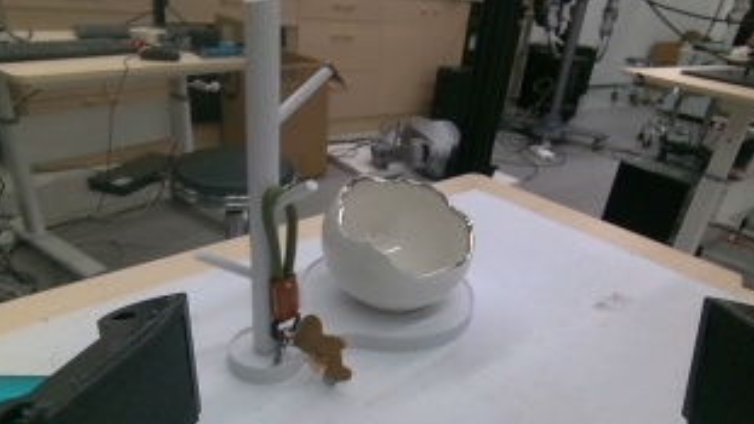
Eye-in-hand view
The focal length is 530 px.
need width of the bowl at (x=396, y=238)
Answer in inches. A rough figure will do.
Approx. 5 inches.
